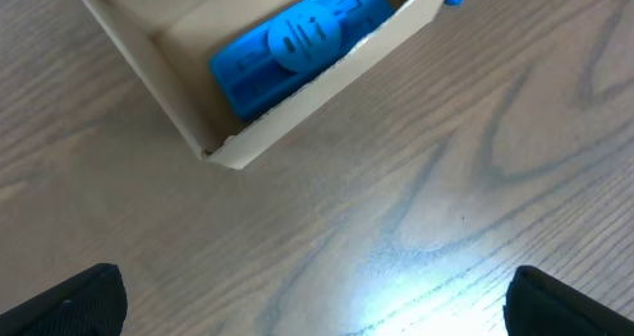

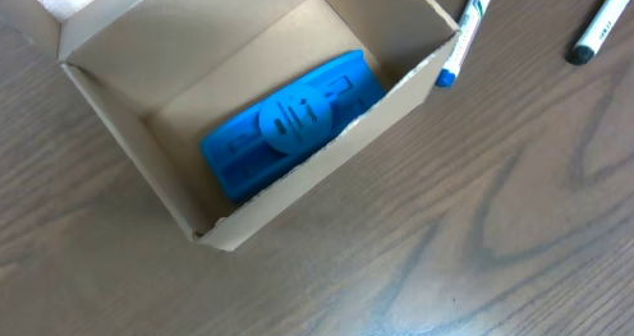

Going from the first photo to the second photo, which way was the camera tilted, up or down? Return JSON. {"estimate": "up"}
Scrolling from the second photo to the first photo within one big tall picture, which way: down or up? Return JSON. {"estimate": "down"}
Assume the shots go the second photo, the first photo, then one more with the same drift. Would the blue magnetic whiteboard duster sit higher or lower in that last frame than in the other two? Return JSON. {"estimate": "higher"}
